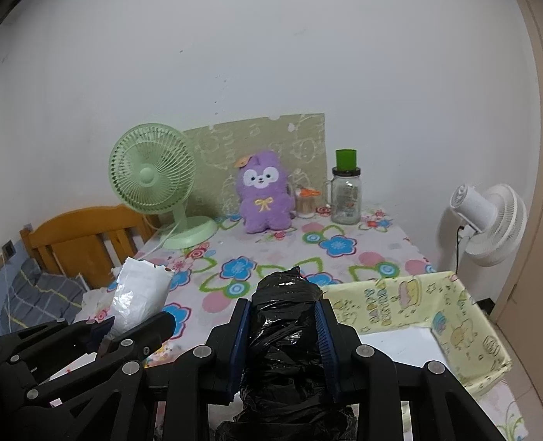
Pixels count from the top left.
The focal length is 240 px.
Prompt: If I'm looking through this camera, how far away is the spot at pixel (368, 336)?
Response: approximately 264 millimeters

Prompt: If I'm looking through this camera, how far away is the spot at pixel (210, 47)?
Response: approximately 538 millimeters

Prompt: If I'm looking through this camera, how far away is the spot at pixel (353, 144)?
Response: approximately 647 millimeters

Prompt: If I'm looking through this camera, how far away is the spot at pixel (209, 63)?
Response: approximately 560 millimeters

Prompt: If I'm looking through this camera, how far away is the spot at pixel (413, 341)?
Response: approximately 242 millimeters

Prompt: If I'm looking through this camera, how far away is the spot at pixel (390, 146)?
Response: approximately 639 millimeters

